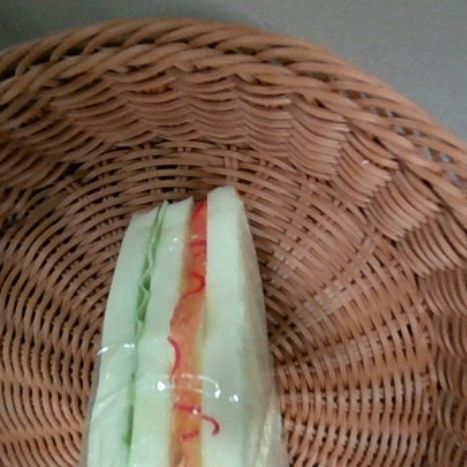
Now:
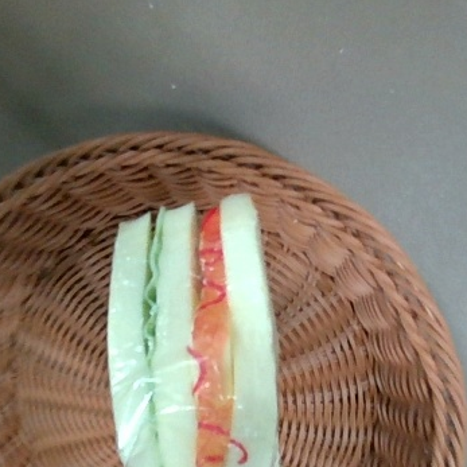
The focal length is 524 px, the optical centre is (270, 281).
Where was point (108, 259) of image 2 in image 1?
[99, 203]
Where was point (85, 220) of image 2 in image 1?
[71, 148]
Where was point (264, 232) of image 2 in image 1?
[310, 179]
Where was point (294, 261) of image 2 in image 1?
[347, 219]
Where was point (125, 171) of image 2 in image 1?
[129, 76]
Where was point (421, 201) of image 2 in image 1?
out of view
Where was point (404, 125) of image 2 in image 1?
out of view
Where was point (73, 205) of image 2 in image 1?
[53, 125]
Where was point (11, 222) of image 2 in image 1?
out of view
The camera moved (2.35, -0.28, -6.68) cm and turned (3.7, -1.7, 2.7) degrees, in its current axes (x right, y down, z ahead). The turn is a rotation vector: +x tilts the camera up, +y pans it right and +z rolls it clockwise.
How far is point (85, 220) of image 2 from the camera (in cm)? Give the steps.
In image 1: (71, 148)
Lens distortion: small
Corrected for the turn = (71, 148) rotated by (-3.7, 1.7, -2.7) degrees = (86, 194)
Parallax in y = 194 - 220 = -26 px
Pixels from centre = 194 - 281 = -87 px
Depth = (focal length · move down - pixels from centre · move ahead) / parallax = (524 · (-0.28) - (-87) · (-6.68)) / (-26) = (-146.72 - 581.16) / (-26) = -727.88 / (-26) = 28.0 cm
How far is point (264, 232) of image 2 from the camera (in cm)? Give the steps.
In image 1: (310, 179)
Lens distortion: small
Corrected for the turn = (310, 179) rotated by (-3.7, 1.7, -2.7) degrees = (321, 211)
Parallax in x = 321 - 264 = 57 px
Pixels from centre = 321 - 270 = 51 px
Depth = (focal length · move right - pixels from centre · move ahead) / parallax = (524 · 2.35 - 51 · (-6.68)) / 57 = (1231.4 - (-340.68)) / 57 = 1572.08 / 57 = 27.6 cm
